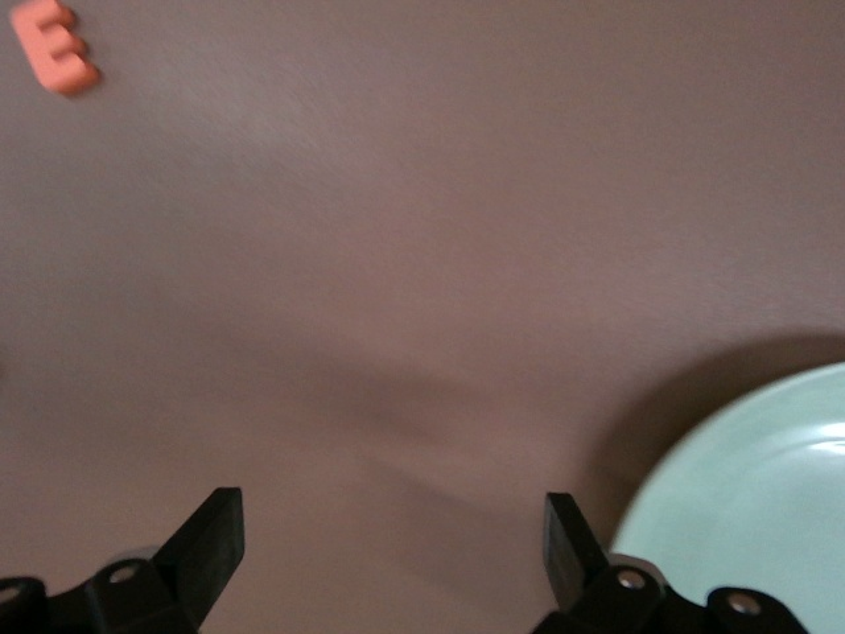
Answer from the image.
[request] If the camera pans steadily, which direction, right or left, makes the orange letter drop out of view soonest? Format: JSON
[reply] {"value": "right"}
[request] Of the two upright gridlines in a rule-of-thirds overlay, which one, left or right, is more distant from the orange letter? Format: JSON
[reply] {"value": "right"}
